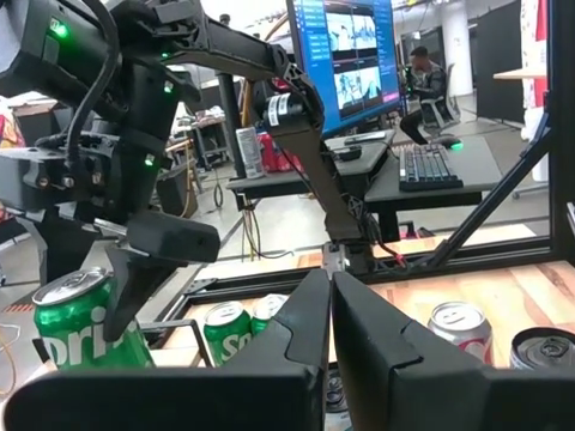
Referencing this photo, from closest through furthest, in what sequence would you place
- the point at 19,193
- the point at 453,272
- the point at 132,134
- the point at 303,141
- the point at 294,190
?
the point at 19,193 → the point at 132,134 → the point at 303,141 → the point at 453,272 → the point at 294,190

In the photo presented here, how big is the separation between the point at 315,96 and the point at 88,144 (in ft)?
1.001

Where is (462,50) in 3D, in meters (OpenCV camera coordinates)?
(2.184, -2.048, 4.769)

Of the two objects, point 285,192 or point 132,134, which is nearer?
point 132,134

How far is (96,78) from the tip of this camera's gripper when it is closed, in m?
0.227

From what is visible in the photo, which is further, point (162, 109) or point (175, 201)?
point (175, 201)

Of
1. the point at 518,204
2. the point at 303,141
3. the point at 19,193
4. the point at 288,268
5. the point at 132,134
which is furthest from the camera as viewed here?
the point at 518,204

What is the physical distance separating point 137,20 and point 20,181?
13.4 cm

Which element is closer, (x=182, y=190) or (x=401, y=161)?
(x=401, y=161)

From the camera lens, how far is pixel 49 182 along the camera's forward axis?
238mm

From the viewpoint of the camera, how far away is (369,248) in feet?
2.448

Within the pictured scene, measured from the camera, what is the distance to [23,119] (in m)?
4.988

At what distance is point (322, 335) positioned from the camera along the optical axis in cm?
6.7

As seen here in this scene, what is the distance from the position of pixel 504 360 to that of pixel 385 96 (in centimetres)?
111.2

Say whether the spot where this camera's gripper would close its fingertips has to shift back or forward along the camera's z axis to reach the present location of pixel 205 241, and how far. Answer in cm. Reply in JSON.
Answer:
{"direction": "forward", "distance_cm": 17.0}

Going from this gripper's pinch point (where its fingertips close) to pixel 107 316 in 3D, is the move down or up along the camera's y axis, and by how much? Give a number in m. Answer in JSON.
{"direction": "down", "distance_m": 0.054}

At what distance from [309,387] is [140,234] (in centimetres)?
24.1

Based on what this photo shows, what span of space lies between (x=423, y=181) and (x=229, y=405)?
1.029 metres

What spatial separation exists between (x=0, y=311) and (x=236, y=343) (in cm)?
346.0

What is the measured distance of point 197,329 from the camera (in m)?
0.402

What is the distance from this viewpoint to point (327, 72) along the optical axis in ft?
3.471

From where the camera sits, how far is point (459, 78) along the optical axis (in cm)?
489.7

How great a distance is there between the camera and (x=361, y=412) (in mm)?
75

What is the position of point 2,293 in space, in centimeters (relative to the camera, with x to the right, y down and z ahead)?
(-251.2, 69.4, 343.2)

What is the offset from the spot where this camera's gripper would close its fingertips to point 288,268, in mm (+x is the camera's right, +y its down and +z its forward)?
(-10, 99, 756)

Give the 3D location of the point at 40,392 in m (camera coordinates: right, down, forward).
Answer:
(-0.022, 0.016, 0.035)

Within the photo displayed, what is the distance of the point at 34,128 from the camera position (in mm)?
5016
